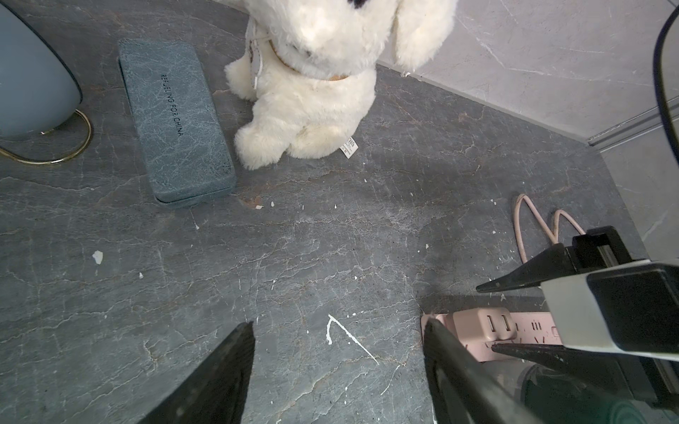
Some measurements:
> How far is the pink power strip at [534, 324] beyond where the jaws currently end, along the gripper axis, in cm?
13.4 centimeters
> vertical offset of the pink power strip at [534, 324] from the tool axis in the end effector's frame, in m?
0.170 meters down
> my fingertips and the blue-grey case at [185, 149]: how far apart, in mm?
204 millimeters
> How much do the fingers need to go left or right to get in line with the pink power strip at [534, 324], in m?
0.241 meters right
